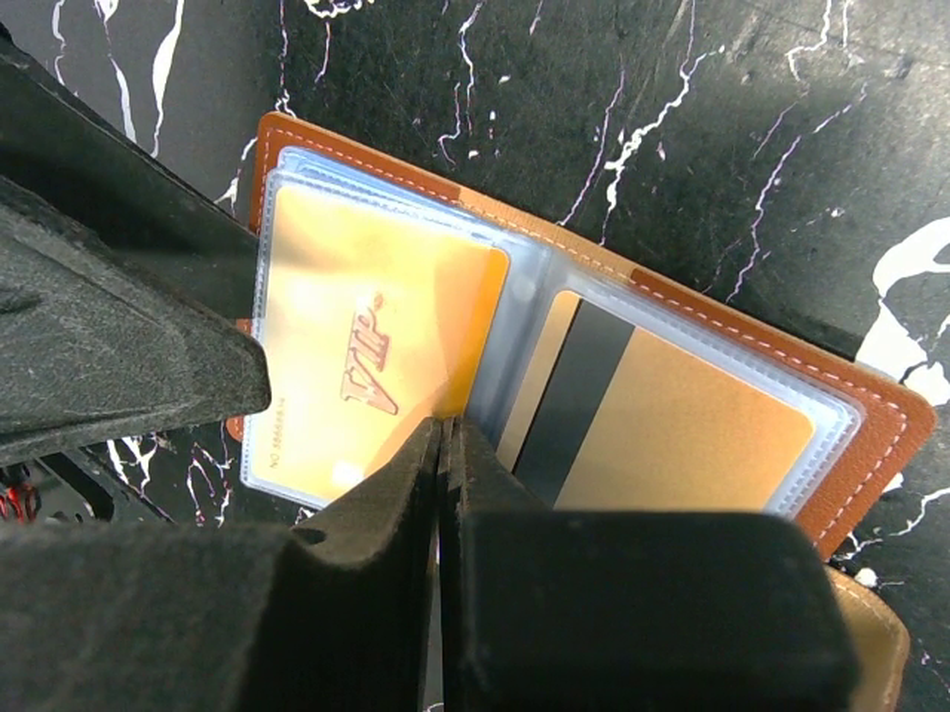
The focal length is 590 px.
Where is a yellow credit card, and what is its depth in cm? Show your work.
Pixel: (380, 300)
Endpoints: (258, 329), (469, 390)
Span in the image = √((469 − 258)² + (390 − 329)²) = 220 px
Physical span ≈ 5.7 cm
Depth = focal length × physical span / span in the image = 590 × 5.7 / 220 = 15.3 cm
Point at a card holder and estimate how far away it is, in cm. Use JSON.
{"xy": [704, 408], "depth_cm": 11.4}
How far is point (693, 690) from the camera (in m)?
0.029
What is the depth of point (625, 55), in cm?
11.1
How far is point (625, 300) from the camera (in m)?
0.116
